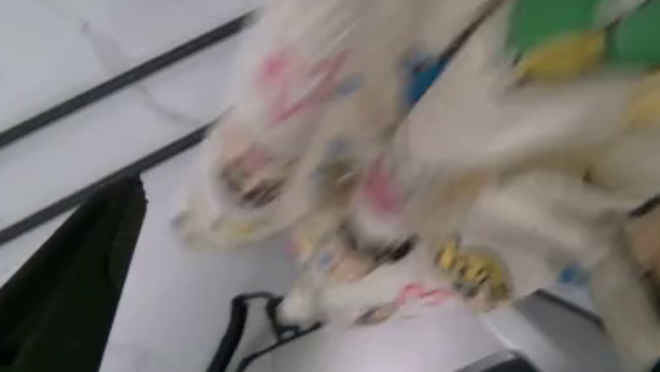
[request] What distance separates pixel (27, 145) from pixel (44, 201)? Use centimetres.
[reply] about 10.0 cm
[request] Depth ordering question: pixel (564, 358) in front of pixel (75, 159) relative to the camera? (Y/N)
[reply] Y
[request] How far does the camera sit from pixel (55, 191)? Use centimetres.
[reply] about 83.9 cm
[request] Determine the distance from pixel (95, 7) to pixel (75, 159). Use centimetres.
[reply] about 27.6 cm
[request] Camera distance of pixel (44, 201)? Use centimetres.
[reply] about 83.3 cm
